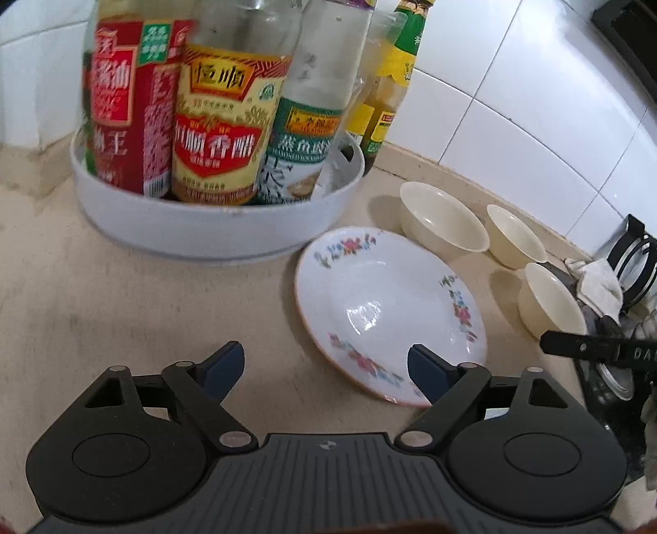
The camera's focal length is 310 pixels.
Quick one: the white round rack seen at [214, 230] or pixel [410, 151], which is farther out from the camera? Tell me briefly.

Farther: pixel [410, 151]

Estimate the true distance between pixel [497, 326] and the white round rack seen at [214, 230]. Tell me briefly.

Close to 28.1 cm.

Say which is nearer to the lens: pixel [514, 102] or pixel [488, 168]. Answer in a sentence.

Pixel [514, 102] is nearer the lens.

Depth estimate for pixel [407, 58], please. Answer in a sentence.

I'd say 27.7 cm.

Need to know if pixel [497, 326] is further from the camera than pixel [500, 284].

no

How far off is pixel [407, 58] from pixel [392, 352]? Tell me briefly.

~31.3 cm

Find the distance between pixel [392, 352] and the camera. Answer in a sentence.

Its depth is about 21.3 cm.

